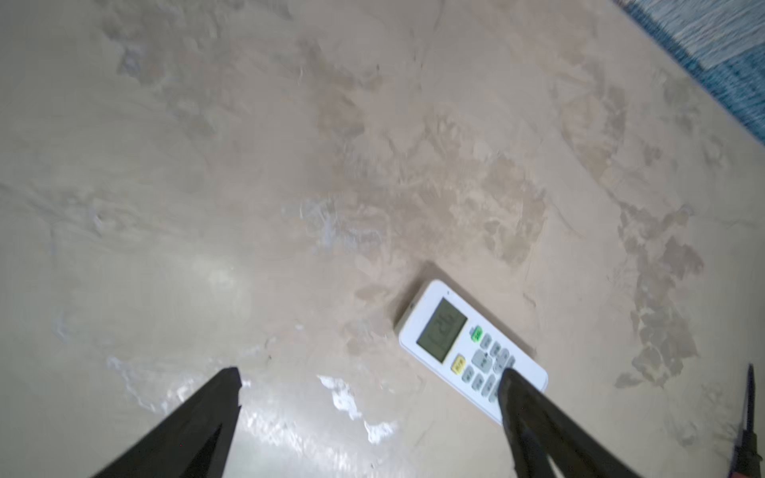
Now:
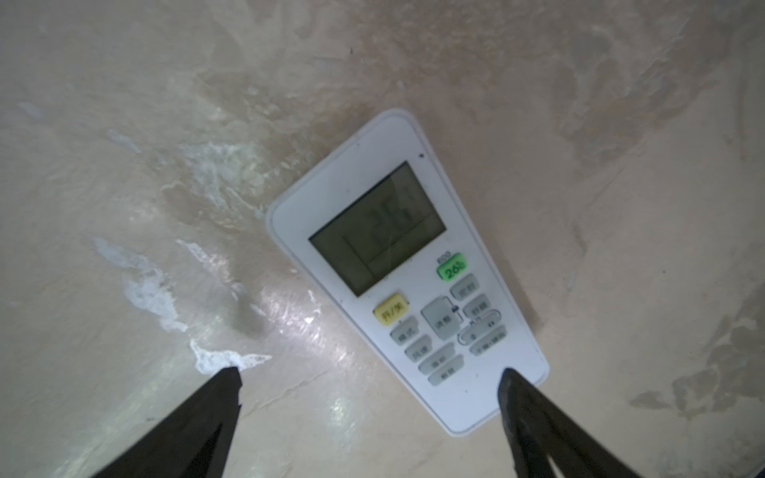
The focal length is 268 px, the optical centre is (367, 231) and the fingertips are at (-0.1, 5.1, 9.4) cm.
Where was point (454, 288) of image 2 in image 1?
[482, 344]
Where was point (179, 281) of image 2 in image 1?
[356, 387]
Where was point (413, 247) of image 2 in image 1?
[457, 331]
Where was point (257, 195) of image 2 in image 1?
[383, 331]
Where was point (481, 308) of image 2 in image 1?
[498, 350]
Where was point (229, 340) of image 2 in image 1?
[382, 415]
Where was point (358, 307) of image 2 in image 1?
[444, 369]
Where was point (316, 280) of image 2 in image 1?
[424, 361]
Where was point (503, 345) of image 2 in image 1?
[516, 366]
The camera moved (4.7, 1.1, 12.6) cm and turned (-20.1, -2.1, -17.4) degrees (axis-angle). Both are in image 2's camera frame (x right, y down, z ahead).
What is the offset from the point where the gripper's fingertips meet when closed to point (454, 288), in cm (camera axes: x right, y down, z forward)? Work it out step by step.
Same point in image 1: (482, 344)
Lens distortion: small, but non-square pixels can throw off triangulation
Estimated depth ≈ 10.1 cm
Right of the camera = (x - centre x) · depth / focal length = (454 - 367) · 10.1 / 268 = 3.3 cm
Down from the camera = (y - centre y) · depth / focal length = (288 - 231) · 10.1 / 268 = 2.1 cm
From the fingertips = (right, down, depth) - fingertips = (3.3, 2.1, 10.1) - (-0.1, 5.1, 9.4) = (3.4, -3.0, 0.7) cm
Would the fingertips close on that exact spot? no
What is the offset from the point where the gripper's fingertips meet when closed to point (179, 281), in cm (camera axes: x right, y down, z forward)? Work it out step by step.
Same point in image 1: (356, 387)
Lens distortion: small
Without the rotation = (356, 387) rotated by (20.1, 2.1, 17.4) degrees = (339, 272)
Parallax in x = 339 - 179 = 160 px
Pixels from centre = 339 - 367 = -28 px
Depth = (focal length · move right - pixels from centre · move ahead) / parallax = (268 · 4.7 - (-28) · 12.6) / 160 = (1259.6 - (-352.8)) / 160 = 1612.4 / 160 = 10.1 cm
Right of the camera = (x - centre x) · depth / focal length = (179 - 367) · 10.1 / 268 = -7.1 cm
Down from the camera = (y - centre y) · depth / focal length = (281 - 231) · 10.1 / 268 = 1.9 cm
From the fingertips = (right, down, depth) - fingertips = (-7.1, 1.9, 10.1) - (-0.1, 5.1, 9.4) = (-7.0, -3.2, 0.7) cm
Would the fingertips close on that exact spot? no
